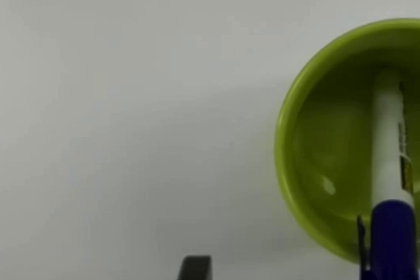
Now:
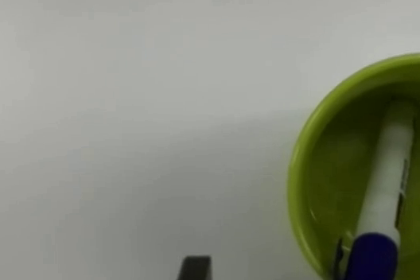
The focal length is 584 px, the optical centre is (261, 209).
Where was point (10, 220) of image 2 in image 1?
[7, 191]
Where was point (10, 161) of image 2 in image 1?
[5, 134]
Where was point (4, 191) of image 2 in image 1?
[0, 163]
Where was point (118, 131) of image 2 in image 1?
[110, 103]
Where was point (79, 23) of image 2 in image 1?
out of view
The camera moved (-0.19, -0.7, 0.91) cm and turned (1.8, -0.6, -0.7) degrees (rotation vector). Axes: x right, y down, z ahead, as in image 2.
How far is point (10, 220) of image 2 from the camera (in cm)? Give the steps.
Same point in image 1: (7, 191)
Lens distortion: small
With the camera's turn undone = (7, 191) rotated by (-1.8, 0.6, 0.7) degrees = (15, 206)
Shift in y = 206 - 220 = -14 px
Pixels from centre = 206 - 209 = -3 px
Depth = (focal length · move down - pixels from centre · move ahead) / shift = (584 · (-0.7) - (-3) · 0.91) / (-14) = (-408.8 - (-2.73)) / (-14) = -406.07 / (-14) = 29.0 cm
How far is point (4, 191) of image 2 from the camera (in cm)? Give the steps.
Same point in image 1: (0, 163)
Lens distortion: small
With the camera's turn undone = (0, 163) rotated by (-1.8, 0.6, 0.7) degrees = (8, 178)
Shift in y = 178 - 191 = -13 px
Pixels from centre = 178 - 209 = -31 px
Depth = (focal length · move down - pixels from centre · move ahead) / shift = (584 · (-0.7) - (-31) · 0.91) / (-13) = (-408.8 - (-28.21)) / (-13) = -380.59 / (-13) = 29.3 cm
